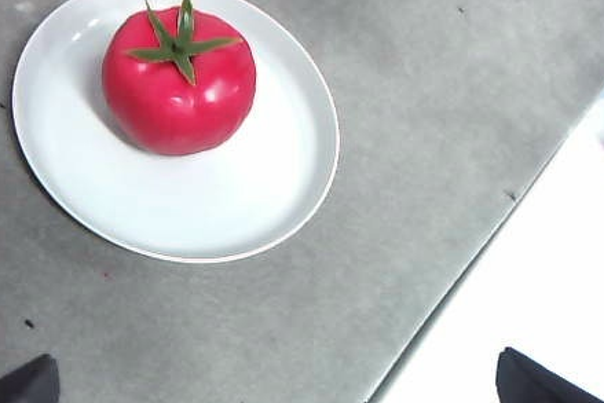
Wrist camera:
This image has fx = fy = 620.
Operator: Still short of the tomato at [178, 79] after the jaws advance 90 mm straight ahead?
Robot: Yes.
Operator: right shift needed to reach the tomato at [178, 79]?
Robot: No.
